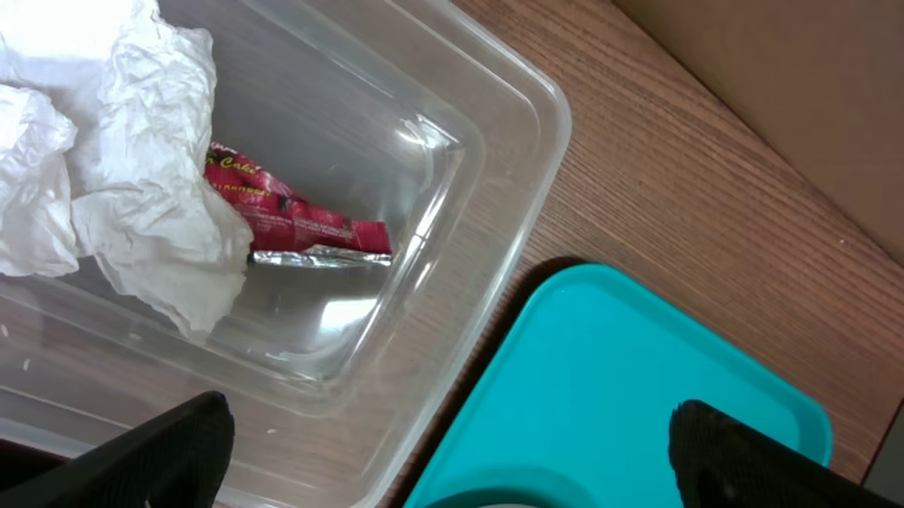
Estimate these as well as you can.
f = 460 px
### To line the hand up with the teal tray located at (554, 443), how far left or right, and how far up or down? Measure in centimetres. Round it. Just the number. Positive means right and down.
7, 18

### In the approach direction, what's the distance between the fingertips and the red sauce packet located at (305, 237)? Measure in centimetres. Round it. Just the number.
13

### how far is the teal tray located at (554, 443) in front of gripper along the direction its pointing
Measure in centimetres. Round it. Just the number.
15

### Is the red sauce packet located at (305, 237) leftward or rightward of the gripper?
left

